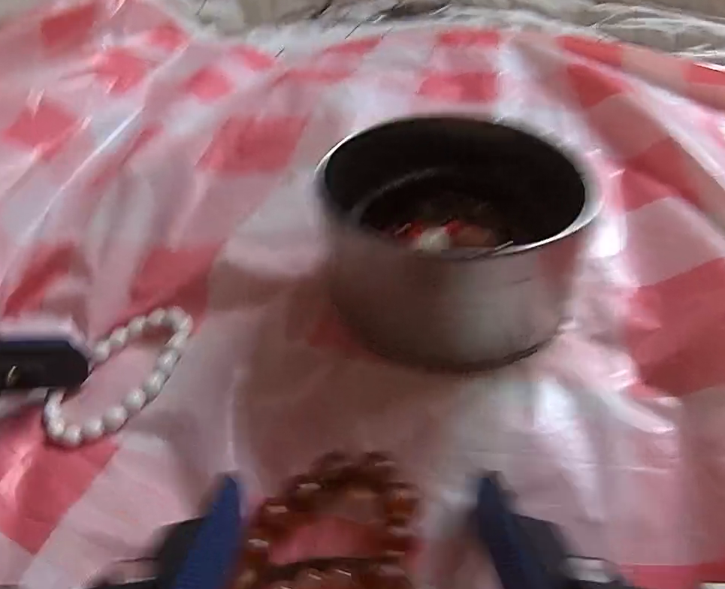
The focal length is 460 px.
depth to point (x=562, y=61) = 31.0 cm
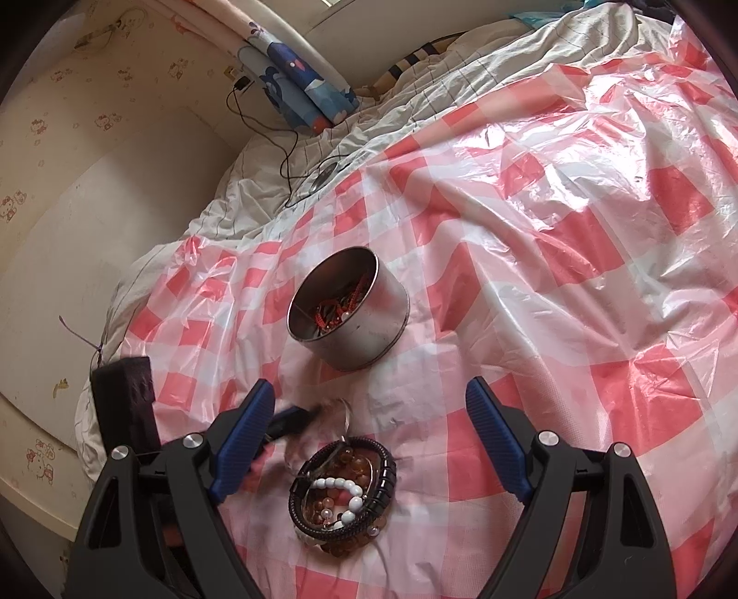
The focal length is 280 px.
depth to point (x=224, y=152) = 101.0 cm
